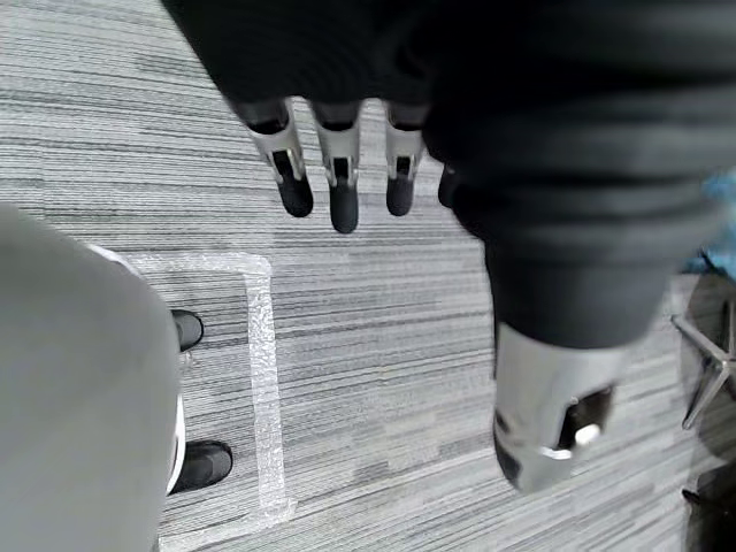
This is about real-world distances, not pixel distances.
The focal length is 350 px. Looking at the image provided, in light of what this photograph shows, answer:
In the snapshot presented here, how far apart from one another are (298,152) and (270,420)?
1.680 ft

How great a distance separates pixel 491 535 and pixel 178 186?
874 millimetres

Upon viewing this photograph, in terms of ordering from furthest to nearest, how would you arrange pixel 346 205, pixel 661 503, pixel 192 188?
pixel 661 503 > pixel 192 188 > pixel 346 205

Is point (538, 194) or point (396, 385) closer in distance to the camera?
point (538, 194)

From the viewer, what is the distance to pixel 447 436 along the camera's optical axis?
681mm

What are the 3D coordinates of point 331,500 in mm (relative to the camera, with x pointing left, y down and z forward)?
(77, 364, 585)

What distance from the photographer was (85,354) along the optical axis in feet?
0.43

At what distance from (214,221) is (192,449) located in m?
0.34

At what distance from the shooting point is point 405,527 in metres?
0.64

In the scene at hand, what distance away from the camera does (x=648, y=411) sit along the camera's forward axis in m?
0.96

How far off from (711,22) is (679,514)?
1.47m

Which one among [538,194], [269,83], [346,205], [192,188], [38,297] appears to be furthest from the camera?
[192,188]

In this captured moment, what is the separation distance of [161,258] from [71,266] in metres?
0.41

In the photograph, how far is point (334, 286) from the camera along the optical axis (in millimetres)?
600

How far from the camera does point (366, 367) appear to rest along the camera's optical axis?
2.030 ft

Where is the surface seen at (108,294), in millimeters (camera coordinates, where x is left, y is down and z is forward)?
(118, 4, 152)

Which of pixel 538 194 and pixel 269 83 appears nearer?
pixel 538 194

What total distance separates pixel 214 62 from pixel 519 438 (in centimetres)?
10.1

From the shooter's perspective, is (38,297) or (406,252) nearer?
(38,297)

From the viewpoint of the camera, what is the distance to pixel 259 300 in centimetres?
55.1

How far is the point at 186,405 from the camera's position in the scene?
507mm

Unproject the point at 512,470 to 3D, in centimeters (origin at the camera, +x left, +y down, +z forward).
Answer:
(-3.3, 4.5, 8.4)

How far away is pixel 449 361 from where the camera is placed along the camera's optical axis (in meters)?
0.69
